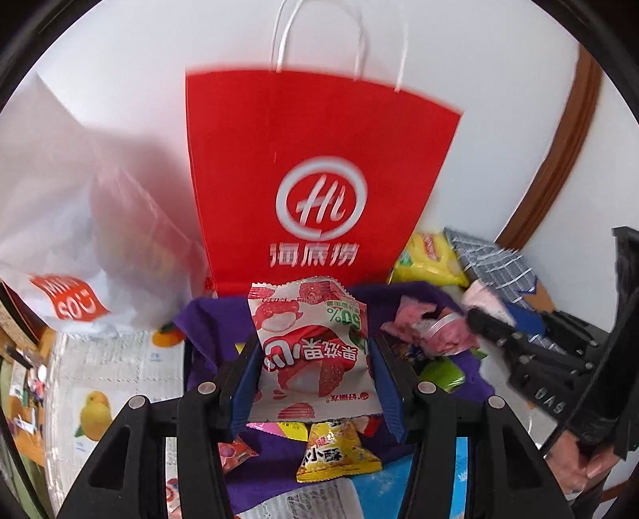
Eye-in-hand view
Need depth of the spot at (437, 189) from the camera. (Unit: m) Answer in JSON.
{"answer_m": 0.385}
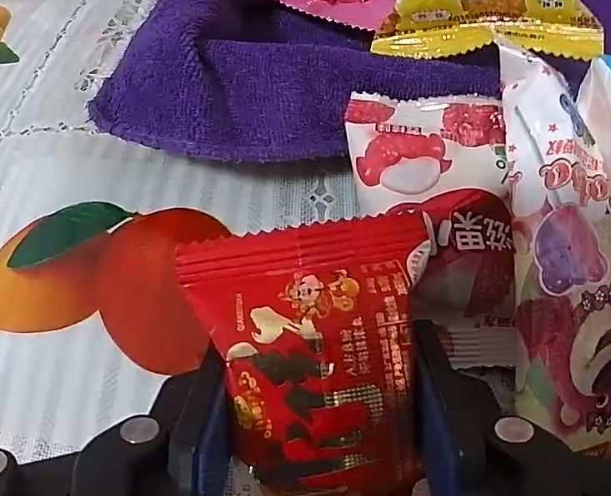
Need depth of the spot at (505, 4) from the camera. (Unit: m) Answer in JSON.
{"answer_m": 0.126}
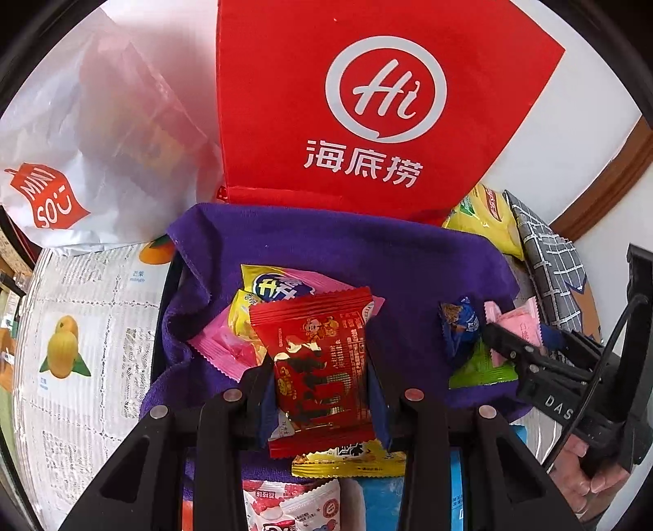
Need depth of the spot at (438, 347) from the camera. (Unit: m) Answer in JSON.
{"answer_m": 0.209}
